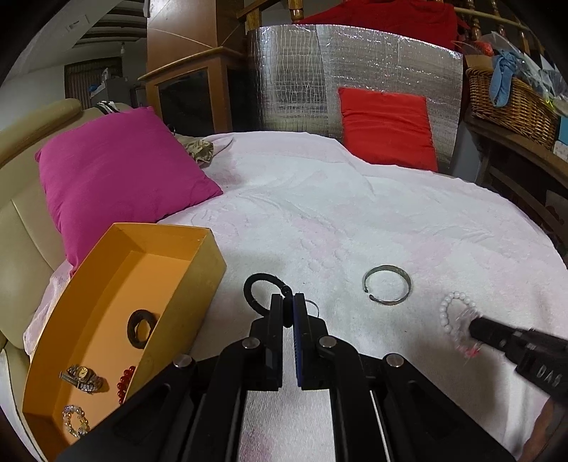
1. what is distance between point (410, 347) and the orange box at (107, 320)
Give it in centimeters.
That's roughly 36.4 cm.
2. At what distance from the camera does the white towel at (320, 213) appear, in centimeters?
It's roughly 37.1 cm from the lens.
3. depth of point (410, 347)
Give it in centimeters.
Approximately 17.3 cm.
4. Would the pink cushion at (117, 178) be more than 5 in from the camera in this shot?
yes
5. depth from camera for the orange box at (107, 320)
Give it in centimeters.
Maybe 20.6 cm.
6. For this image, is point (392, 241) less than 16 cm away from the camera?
no
